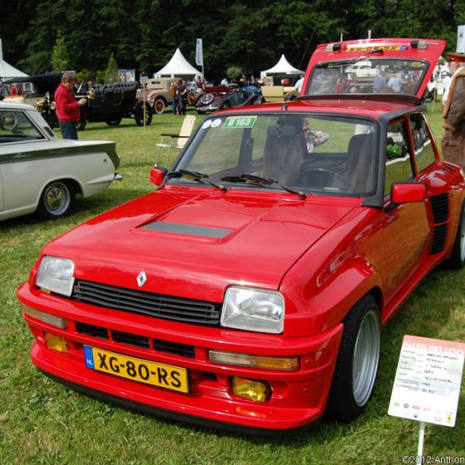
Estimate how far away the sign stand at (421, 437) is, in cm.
226.2
